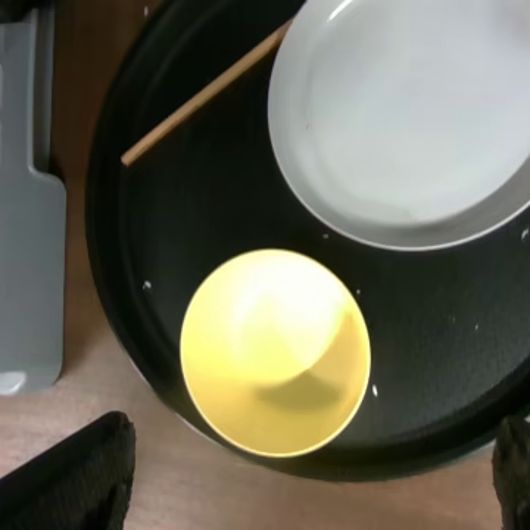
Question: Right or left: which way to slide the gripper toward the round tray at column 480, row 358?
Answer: right

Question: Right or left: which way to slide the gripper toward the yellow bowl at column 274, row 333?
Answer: left

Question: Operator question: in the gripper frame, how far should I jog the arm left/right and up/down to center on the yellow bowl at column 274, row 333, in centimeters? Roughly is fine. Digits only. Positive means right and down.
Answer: (-3, 10)

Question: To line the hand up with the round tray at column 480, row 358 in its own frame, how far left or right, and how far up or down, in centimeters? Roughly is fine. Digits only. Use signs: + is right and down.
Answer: (10, 10)

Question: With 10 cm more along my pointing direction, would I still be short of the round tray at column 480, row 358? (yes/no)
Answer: yes

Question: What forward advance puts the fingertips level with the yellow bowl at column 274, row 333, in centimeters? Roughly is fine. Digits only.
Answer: 20

